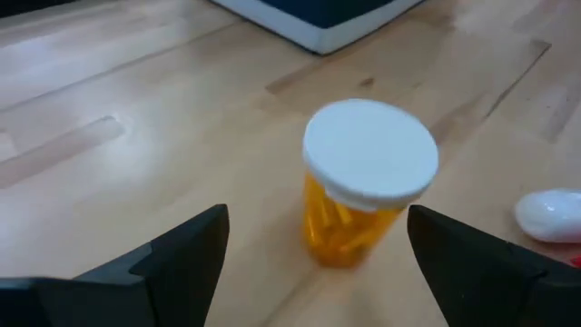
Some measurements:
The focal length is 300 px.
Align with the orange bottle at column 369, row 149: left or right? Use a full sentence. Horizontally, the orange bottle at column 369, row 149 is offset from the gripper to the right.
